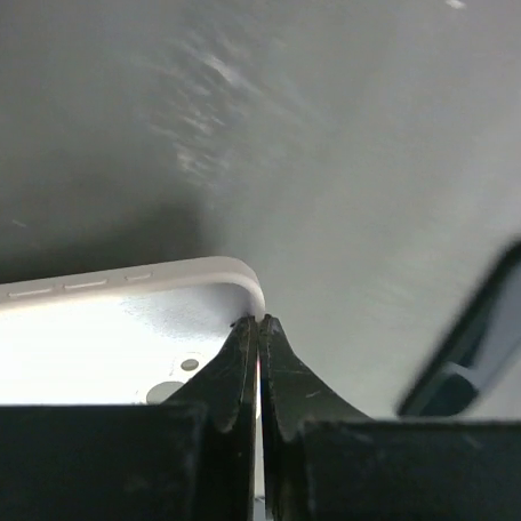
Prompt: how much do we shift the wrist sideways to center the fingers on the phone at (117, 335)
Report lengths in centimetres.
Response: left by 4.4cm

